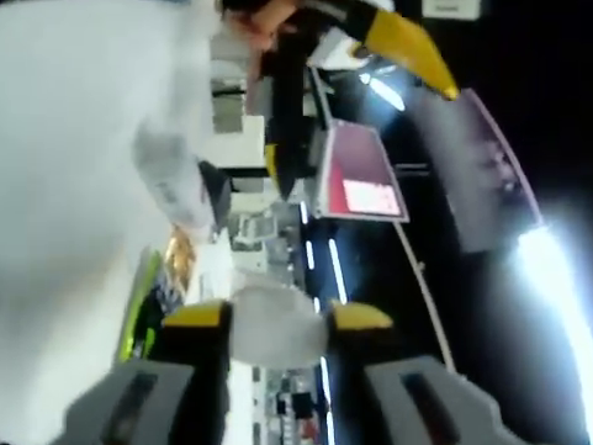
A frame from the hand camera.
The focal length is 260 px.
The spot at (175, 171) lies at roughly 13.9 centimeters from the camera.
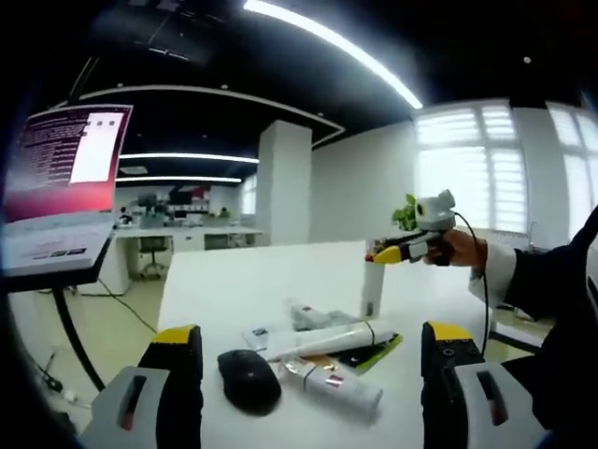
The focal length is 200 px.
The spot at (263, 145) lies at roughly 318.9 centimeters from the camera.
